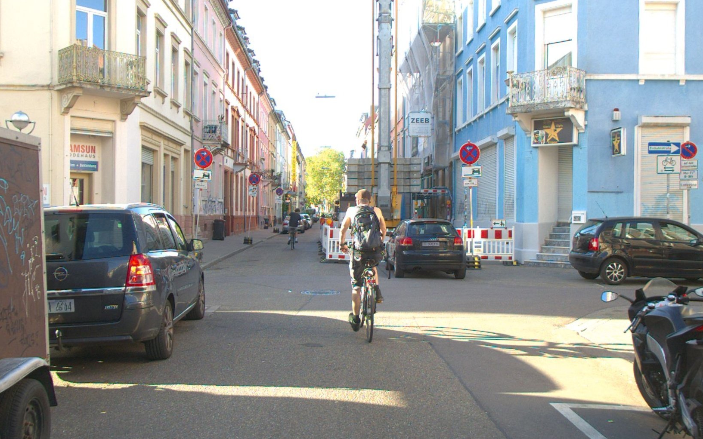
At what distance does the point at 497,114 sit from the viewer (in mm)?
24566

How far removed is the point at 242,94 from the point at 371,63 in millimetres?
21333

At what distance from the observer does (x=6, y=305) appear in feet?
13.9

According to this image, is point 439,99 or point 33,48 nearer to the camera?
point 33,48

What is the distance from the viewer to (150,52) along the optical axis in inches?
907

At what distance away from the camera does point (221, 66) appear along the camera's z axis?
125ft

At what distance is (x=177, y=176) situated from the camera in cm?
2797

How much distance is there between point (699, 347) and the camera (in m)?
4.21

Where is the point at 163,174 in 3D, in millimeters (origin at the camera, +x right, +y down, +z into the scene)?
(-6800, -1539, 25032)

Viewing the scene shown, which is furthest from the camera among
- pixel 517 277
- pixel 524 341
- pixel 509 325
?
pixel 517 277

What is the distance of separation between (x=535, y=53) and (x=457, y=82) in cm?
1133

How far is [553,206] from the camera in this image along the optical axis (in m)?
21.3

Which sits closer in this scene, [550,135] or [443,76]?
[550,135]

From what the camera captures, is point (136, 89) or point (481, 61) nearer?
point (136, 89)

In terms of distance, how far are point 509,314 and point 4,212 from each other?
8206 millimetres

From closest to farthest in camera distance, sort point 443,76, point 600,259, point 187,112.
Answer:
point 600,259
point 187,112
point 443,76

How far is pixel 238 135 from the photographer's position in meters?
46.6

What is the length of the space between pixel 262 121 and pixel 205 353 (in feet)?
190

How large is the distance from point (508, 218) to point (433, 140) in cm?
1014

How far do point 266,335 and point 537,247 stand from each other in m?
13.6

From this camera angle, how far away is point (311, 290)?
14152 mm

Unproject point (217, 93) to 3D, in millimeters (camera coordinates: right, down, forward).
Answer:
(-7237, -6441, 37181)

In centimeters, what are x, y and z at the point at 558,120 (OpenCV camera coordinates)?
(594, -273, 2010)
